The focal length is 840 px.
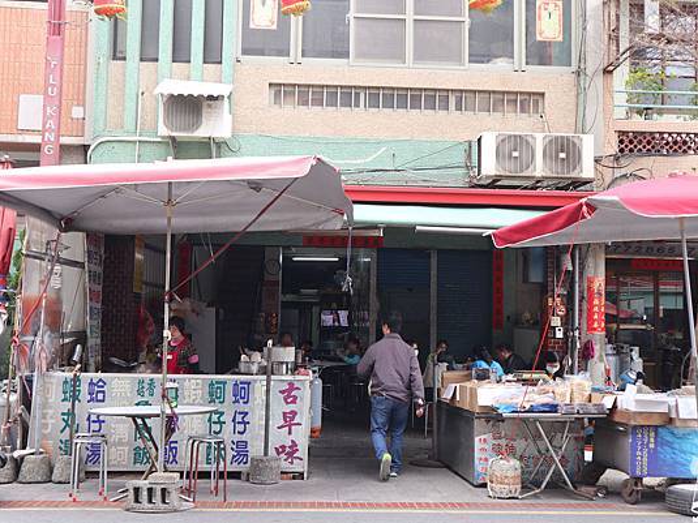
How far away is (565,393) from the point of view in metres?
8.79

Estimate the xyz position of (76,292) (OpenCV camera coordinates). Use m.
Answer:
(-3.61, 0.41, 11.14)

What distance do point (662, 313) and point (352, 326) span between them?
5.78 meters

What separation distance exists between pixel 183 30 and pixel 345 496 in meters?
7.78

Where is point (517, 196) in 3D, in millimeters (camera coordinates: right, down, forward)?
(2419, -937, 12024)

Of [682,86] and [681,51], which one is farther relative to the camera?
[682,86]

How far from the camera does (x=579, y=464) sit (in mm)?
9225

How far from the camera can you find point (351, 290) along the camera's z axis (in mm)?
16173

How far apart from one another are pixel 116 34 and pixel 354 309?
6.71m

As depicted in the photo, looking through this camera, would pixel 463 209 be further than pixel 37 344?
Yes

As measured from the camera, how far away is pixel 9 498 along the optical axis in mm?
8350

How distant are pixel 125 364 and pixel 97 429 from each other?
2.56m

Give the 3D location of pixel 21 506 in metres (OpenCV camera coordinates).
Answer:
(-3.11, 2.33, 8.01)

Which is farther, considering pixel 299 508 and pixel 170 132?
pixel 170 132

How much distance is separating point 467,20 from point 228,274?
20.9 feet

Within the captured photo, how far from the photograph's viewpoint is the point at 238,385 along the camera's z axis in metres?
9.48

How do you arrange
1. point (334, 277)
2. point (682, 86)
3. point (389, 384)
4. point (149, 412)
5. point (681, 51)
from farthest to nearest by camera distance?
point (334, 277) > point (682, 86) > point (681, 51) > point (389, 384) > point (149, 412)

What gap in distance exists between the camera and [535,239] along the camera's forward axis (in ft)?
28.8

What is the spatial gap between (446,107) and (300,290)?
5.10m

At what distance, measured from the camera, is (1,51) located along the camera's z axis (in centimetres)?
1288

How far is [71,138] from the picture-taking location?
42.0ft

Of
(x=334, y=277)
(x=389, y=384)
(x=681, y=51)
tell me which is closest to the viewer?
(x=389, y=384)

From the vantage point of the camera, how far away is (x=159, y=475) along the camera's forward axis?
790cm
